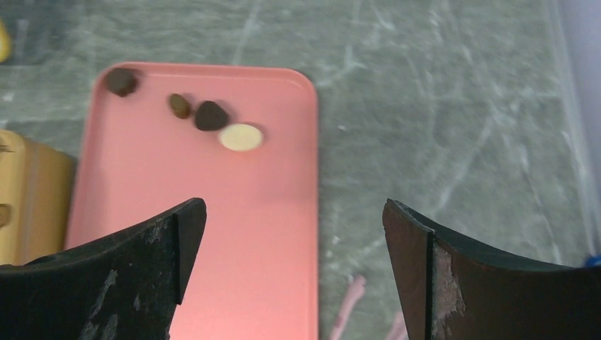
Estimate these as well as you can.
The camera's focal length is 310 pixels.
gripper to the pink tray @ column 155, row 163: go left or go right? Tell me briefly. Answer: I'm going with left.
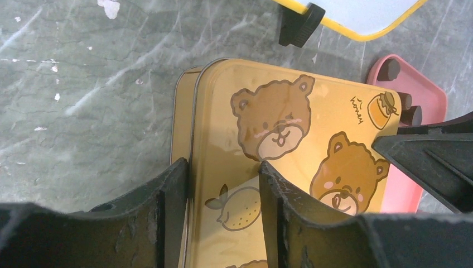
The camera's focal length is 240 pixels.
gripper to the pink tray @ column 402, row 192: go left or go right? Tell me briefly. Answer: I'm going with right.
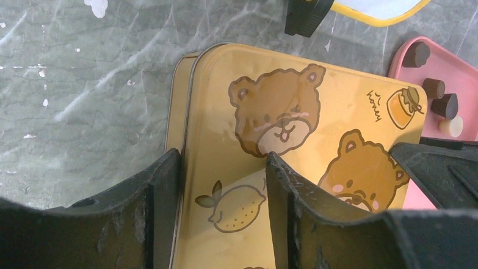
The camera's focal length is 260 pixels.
gripper to the pink tray @ column 466, row 81: go left or go right? Tell me briefly. Answer: I'm going with right.
